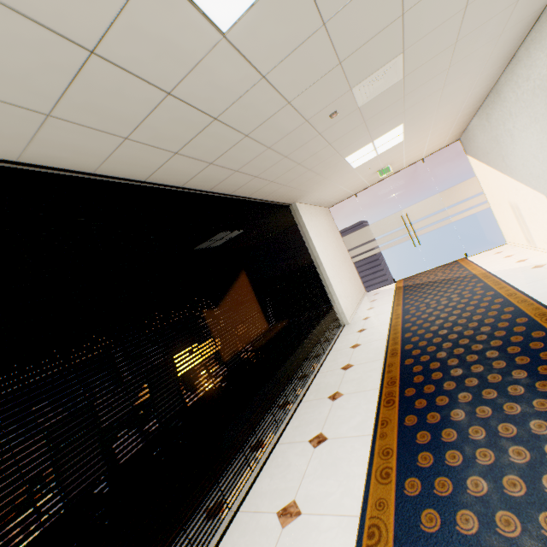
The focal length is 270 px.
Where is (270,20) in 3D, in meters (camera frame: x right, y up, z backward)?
(-0.02, 1.49, -1.61)

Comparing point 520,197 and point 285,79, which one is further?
point 520,197

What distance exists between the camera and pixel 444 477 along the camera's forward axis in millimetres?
1738

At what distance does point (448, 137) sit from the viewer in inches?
253

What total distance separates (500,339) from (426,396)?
1.17 metres

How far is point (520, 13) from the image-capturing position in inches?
105

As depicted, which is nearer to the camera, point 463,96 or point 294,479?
point 294,479

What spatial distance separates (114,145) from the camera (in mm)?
2064

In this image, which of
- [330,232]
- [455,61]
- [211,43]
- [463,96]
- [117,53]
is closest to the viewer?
[117,53]

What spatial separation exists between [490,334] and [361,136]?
3104 millimetres

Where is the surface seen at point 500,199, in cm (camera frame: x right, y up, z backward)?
(517, 169, -623)

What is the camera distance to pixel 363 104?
3100mm

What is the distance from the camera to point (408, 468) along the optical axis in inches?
75.2

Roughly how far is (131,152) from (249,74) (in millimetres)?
1105

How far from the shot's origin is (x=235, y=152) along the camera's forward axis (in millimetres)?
2924

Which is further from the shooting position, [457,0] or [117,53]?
[457,0]

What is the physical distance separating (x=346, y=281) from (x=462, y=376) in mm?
4768

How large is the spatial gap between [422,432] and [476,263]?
5.84 m

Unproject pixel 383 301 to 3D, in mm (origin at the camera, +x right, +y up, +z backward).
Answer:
(2733, -691, -6805)

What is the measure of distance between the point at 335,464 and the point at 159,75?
10.1 ft

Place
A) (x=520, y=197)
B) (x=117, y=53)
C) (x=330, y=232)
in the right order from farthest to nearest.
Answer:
(x=330, y=232) > (x=520, y=197) > (x=117, y=53)

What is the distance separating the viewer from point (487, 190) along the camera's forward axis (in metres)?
6.79

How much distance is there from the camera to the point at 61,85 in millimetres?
1459
